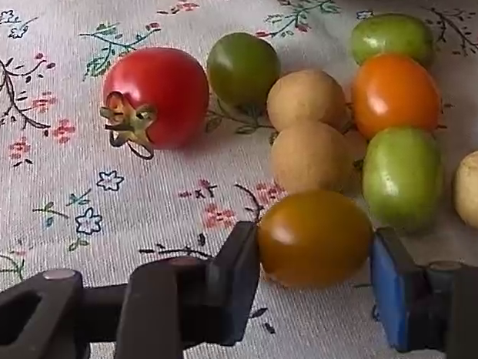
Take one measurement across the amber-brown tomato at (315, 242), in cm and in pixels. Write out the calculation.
True size ≈ 2.6 cm
Edge pixels: (315, 189), (315, 288)
Size in the image = 288 − 189 = 99 px
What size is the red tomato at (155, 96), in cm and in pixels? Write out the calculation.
True size ≈ 3.4 cm
Edge pixels: (153, 150), (158, 47)
Size in the image = √((158 − 153)² + (150 − 47)²) = 103 px
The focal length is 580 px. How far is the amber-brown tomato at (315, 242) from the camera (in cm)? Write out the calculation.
Distance from the camera = focal length × true size / size in the image = 580 × 2.6 / 99 = 15.2 cm
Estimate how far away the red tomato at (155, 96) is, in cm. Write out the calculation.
Distance from the camera = focal length × true size / size in the image = 580 × 3.4 / 103 = 19.1 cm
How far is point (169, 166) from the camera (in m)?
0.19
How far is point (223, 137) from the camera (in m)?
0.20
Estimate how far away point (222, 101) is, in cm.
21.3
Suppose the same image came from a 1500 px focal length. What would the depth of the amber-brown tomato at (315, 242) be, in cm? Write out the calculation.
Distance from the camera = focal length × true size / size in the image = 1500 × 2.6 / 99 = 39.4 cm
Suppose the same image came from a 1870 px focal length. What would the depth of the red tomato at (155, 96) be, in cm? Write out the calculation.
Distance from the camera = focal length × true size / size in the image = 1870 × 3.4 / 103 = 61.7 cm
